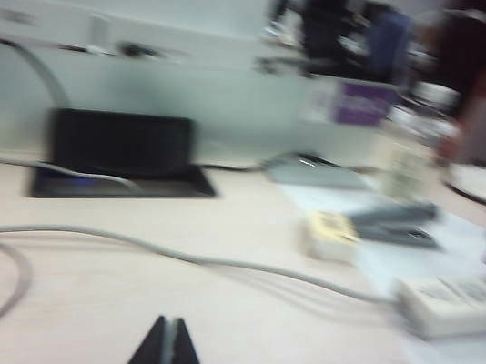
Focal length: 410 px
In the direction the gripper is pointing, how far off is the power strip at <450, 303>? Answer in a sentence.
Moving straight along its axis, the tool tip reaches the level of the power strip at <450, 303> after 21.6 cm.

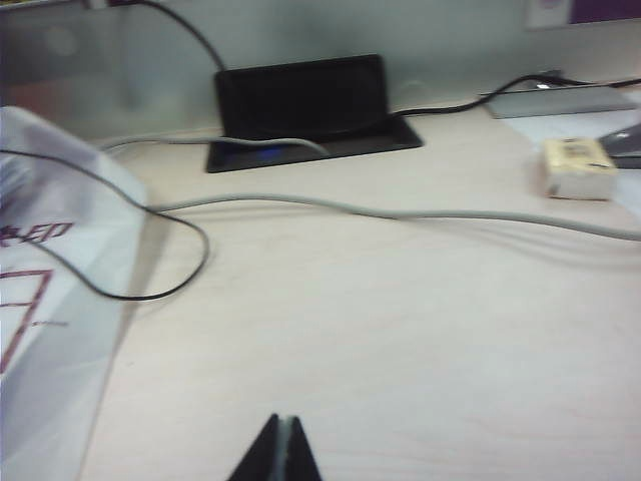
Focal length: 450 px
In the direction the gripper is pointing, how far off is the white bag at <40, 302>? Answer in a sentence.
Moving straight along its axis, the tool tip reaches the level of the white bag at <40, 302> after 19.0 cm.

